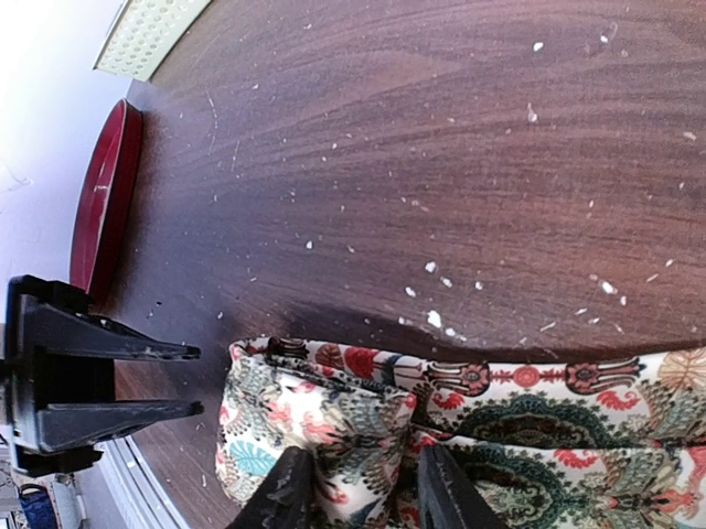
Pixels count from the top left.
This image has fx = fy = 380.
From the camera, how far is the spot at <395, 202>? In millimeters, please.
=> Close to 122 millimeters.
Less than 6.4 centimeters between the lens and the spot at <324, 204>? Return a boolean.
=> False
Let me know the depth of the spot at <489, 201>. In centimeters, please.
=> I'd say 10.1 centimeters.
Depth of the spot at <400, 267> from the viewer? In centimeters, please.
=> It's 11.7 centimeters away.
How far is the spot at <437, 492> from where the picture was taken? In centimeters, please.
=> Roughly 7.1 centimeters from the viewpoint.
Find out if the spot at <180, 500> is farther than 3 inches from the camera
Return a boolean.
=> True
